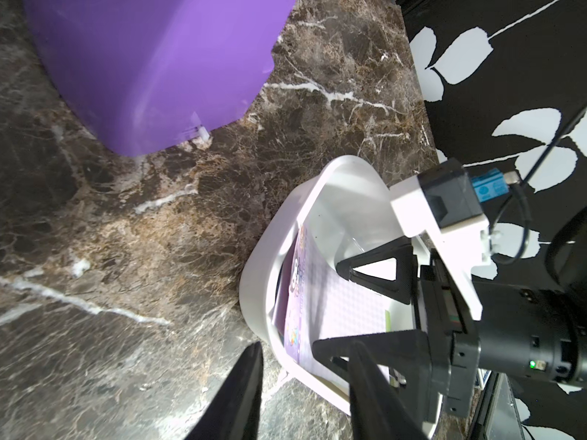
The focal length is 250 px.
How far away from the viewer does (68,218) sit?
145 millimetres

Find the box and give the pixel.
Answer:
[259,266]

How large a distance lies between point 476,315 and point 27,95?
290 mm

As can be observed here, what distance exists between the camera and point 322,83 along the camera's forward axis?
290mm

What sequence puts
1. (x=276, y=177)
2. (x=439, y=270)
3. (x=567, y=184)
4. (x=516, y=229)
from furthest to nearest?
(x=516, y=229) → (x=567, y=184) → (x=276, y=177) → (x=439, y=270)

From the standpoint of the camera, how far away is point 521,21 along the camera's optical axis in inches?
15.50

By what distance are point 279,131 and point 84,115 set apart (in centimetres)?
14.8

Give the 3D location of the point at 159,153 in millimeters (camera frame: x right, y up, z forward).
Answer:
(-95, 44, 176)

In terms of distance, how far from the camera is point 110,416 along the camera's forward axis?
5.80 inches

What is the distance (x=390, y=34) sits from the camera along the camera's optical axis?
0.41 m

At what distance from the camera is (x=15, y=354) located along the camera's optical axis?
0.13m

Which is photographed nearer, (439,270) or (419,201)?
(419,201)

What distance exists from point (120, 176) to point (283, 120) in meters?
0.15

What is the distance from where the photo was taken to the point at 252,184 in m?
0.22

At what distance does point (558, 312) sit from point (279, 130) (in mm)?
246

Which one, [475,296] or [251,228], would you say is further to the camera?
[251,228]

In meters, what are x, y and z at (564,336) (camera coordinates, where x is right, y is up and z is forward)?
(0.165, -0.066, 0.147)

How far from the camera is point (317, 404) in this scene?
23.9cm
